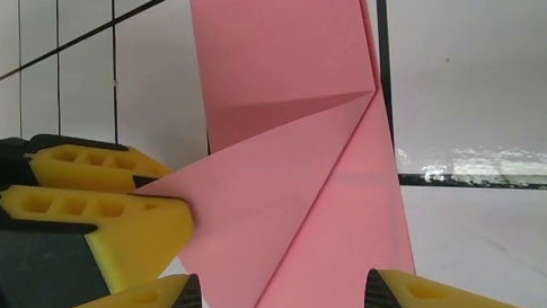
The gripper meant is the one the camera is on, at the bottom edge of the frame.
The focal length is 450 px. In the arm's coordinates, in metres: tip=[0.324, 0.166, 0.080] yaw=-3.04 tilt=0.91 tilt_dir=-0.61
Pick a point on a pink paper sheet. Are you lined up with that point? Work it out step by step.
Pink paper sheet: pixel (294, 199)
Spot straight below the gripper: (434, 248)
Gap right in the picture ~ -0.053 m
Gap up in the picture ~ 0.014 m
Picture right, in the arm's axes = (cos(yaw), sin(yaw)) = (cos(-3.04), sin(-3.04)) = (-0.995, -0.101)
Picture up, in the arm's axes = (-sin(yaw), cos(yaw)) = (0.101, -0.995)
Move = gap right * picture right + gap up * picture up = -0.053 * (-0.995, -0.101) + 0.014 * (0.101, -0.995) = (0.054, -0.009) m
New position = tip + move = (0.324, 0.166) + (0.054, -0.009) = (0.378, 0.157) m
Distance to move = sqrt(0.054**2 + (-0.009)**2) = 0.055 m
Lined up (within 0.02 m)? 0.055 >= 0.02, so no
